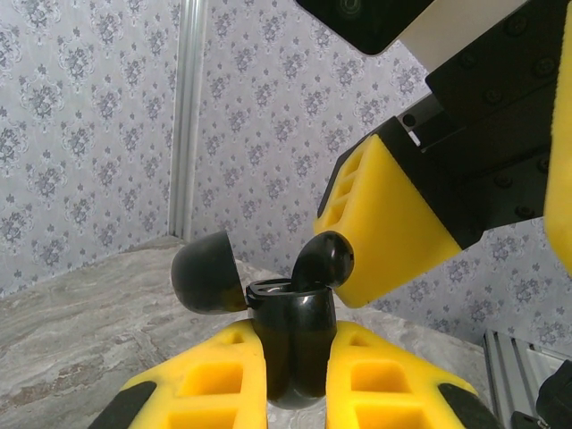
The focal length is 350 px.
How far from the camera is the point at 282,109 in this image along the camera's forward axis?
2.402 feet

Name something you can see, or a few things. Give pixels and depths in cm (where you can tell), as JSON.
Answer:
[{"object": "black earbud", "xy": [323, 259]}, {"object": "open charging case", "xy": [290, 313], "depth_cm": 8.1}]

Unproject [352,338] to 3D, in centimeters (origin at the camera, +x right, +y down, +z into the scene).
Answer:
(1.6, 2.9, 8.2)

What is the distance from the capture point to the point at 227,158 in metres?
0.817

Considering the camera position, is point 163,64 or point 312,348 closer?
point 312,348

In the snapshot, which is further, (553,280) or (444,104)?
(553,280)

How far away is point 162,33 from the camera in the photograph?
71.7 cm

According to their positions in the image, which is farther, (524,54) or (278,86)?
(278,86)

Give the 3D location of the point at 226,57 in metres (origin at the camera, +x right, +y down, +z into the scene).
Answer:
(-0.126, -0.343, 0.762)

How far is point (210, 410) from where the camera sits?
0.057m

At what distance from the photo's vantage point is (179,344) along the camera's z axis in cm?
49.5

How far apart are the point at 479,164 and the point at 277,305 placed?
0.275 feet

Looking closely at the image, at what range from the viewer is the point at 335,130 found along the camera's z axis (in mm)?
694

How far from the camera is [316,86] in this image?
0.691 metres

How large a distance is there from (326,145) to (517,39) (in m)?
0.622

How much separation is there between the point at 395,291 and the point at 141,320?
47.5cm

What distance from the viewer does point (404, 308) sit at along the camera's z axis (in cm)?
70.5

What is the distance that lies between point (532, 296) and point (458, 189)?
2.046 feet
